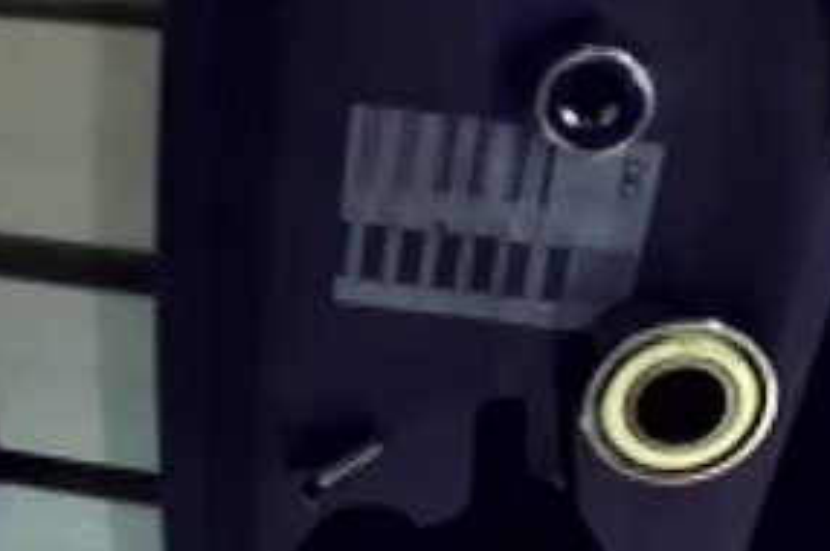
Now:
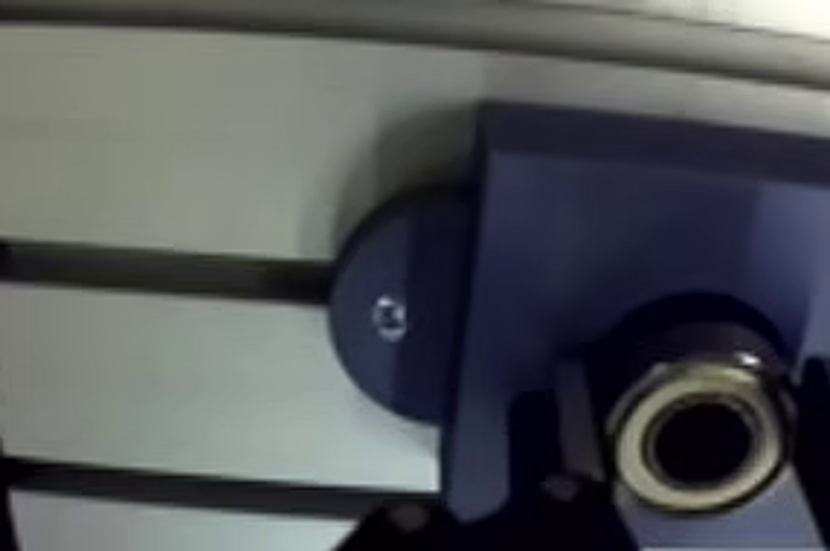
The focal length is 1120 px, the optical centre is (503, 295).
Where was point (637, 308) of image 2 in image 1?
out of view
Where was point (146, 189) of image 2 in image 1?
out of view
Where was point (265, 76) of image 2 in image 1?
out of view
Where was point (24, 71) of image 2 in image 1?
out of view
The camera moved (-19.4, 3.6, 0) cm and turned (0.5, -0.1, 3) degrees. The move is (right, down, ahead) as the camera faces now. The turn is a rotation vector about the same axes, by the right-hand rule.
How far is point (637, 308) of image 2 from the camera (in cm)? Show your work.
In image 1: out of view, so can't triangulate
Depth ≈ 17.5 cm
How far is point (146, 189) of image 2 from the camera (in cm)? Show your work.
In image 1: out of view, so can't triangulate
Depth ≈ 18.7 cm
